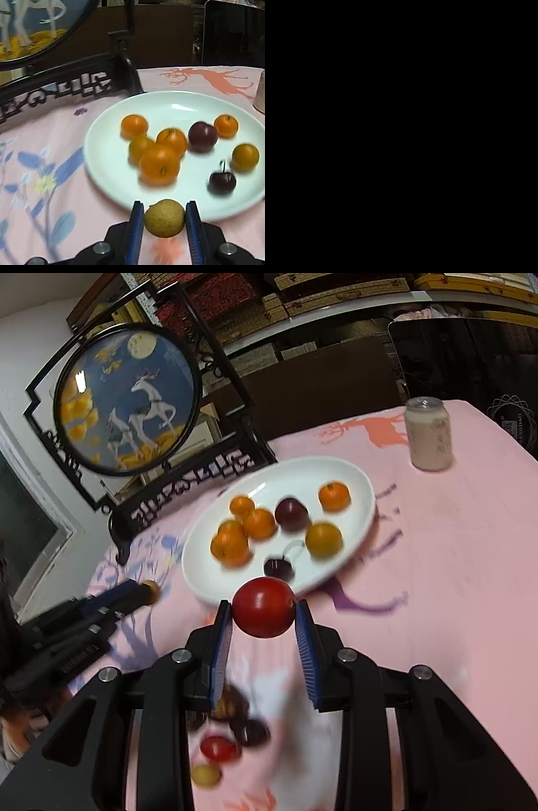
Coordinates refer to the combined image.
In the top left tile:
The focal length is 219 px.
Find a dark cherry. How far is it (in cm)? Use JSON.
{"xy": [221, 182], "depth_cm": 23.5}
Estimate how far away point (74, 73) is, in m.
0.35
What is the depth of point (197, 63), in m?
1.12
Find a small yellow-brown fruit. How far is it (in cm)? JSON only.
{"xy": [164, 218], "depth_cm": 12.3}
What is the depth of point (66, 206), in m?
0.23
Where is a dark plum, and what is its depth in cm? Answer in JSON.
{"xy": [202, 136], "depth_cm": 28.4}
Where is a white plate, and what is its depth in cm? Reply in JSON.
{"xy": [163, 103], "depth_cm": 37.5}
